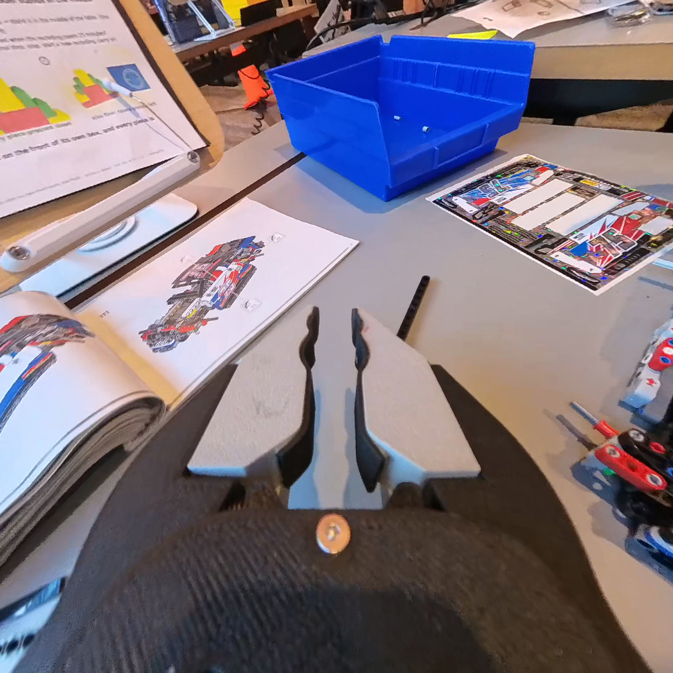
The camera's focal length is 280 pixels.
Judge whether the grey table seen at (491, 346) lies more than 40cm away from the camera.
Answer: No.
distance camera the long black beam seen at (415, 306)
Roughly is fine.
Answer: 23cm.
Along the viewing direction, how far away is the sticker sheet seen at (557, 218)? Roughly is fine.
Answer: 28cm.
I want to know how far the booklet seen at (218, 284) is from the camera. Roughly is fine.
Answer: 29cm.
In three-dimensional space, how far apart are the long black beam seen at (415, 306) and the sticker sheet seen at (557, 218)? Roughly is fine.
Answer: 19cm.
Estimate, in the real 3D scene, the distance from the booklet seen at (218, 284) to the grey table seen at (491, 346). Roughly is fine.
Answer: 26cm.
Which of these is closer to the viewer: point (274, 421) or point (506, 179)?
Answer: Point (274, 421).
